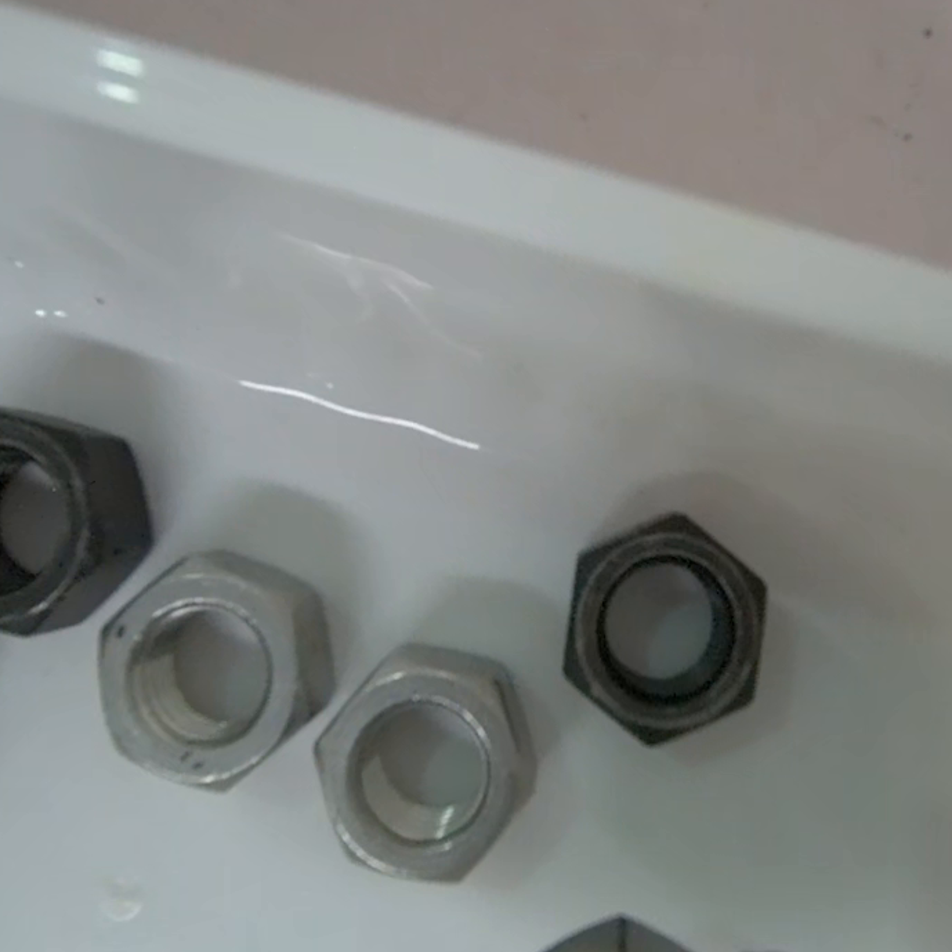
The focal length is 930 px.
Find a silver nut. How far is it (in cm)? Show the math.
Position in the image: (194, 746)
Edge pixels: (146, 588), (279, 743)
Size in pixels = sqrt((279 - 146)^2 + (743 - 588)^2) = 204 px
Physical size: about 2.3 cm
Distance = focal length * physical size / size in pixels = 930 * 2.3 / 204 = 10.5 cm
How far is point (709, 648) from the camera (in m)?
0.115
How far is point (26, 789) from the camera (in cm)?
12.1
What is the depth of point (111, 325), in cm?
12.0
